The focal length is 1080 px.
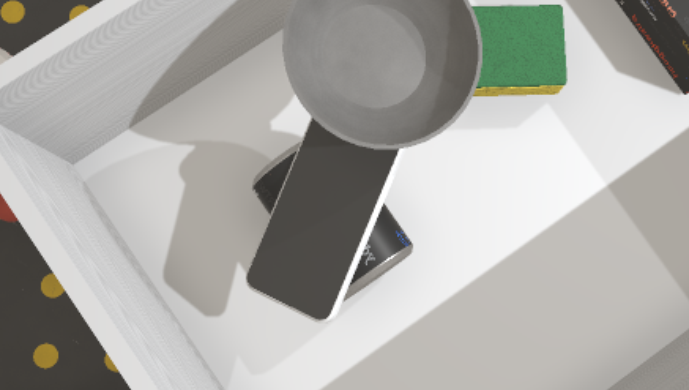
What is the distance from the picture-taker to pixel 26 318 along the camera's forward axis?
0.839 metres

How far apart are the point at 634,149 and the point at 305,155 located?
0.885 ft

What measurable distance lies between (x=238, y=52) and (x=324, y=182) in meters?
0.152

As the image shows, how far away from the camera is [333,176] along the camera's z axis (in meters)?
0.754

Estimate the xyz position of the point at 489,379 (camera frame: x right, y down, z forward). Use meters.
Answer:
(0.111, 0.142, 0.822)

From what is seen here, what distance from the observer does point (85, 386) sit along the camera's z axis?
832 millimetres

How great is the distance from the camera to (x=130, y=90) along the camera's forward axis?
77.3 cm

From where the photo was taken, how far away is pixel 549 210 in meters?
0.836

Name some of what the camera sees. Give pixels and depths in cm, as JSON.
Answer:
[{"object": "sponge", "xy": [521, 49], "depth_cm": 81.4}, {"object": "bowl", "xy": [382, 48], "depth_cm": 74.3}]

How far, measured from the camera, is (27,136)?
0.733m

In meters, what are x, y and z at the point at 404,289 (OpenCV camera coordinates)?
(0.046, 0.073, 0.832)

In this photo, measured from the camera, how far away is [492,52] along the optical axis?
2.672 ft

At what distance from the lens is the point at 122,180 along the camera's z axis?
0.847 metres
